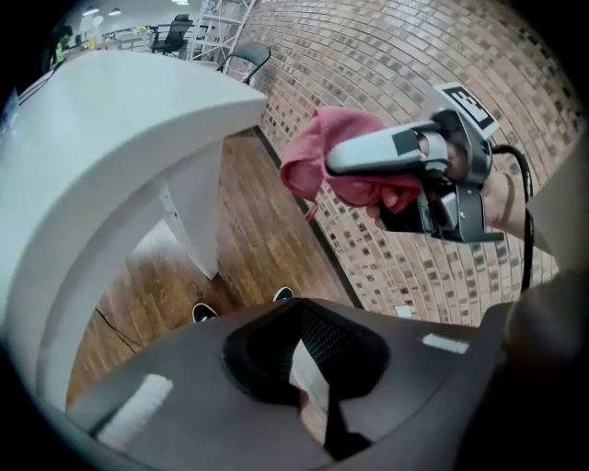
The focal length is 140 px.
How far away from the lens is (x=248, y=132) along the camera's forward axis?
1.19m

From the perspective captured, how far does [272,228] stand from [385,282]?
799 millimetres

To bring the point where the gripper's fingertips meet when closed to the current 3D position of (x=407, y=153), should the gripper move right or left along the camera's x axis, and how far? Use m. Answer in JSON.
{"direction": "right", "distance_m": 0.071}

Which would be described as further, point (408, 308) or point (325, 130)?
point (408, 308)

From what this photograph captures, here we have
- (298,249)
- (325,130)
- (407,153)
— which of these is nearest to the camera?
(407,153)

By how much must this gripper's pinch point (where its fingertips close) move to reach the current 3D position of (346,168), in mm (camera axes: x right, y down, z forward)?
(32, -104, -7)

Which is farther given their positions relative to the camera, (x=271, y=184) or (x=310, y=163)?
(x=271, y=184)

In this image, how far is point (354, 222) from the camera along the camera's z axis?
0.79m

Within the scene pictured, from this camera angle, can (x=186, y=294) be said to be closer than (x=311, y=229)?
Yes

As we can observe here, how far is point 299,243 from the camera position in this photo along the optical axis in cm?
97.0

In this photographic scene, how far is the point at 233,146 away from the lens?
1.02 meters

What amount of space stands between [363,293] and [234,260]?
88.6 centimetres

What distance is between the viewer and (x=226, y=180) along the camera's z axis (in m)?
0.88

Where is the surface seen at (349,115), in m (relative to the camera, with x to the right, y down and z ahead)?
(0.045, -0.099, 0.093)

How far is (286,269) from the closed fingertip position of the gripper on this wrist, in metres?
0.76

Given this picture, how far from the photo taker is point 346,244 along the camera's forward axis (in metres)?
0.88

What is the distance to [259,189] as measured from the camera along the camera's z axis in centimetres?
98.2

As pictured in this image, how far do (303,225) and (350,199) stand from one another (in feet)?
3.03

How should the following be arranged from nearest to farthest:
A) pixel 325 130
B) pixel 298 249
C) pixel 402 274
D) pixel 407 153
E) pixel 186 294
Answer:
pixel 407 153, pixel 325 130, pixel 186 294, pixel 402 274, pixel 298 249

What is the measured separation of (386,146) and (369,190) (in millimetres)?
40

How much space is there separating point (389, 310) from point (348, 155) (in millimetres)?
1060

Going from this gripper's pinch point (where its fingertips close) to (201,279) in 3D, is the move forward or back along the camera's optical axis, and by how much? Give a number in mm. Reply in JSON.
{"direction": "forward", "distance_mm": 485}

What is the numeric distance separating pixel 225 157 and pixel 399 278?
1.45 m

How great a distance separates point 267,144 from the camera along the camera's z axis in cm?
114.5

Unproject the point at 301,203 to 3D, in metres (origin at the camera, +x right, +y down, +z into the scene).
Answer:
(0.036, -0.219, 1.073)

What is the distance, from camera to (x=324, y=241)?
1.02 meters

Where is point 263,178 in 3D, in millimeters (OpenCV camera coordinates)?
(-261, -417, 1042)
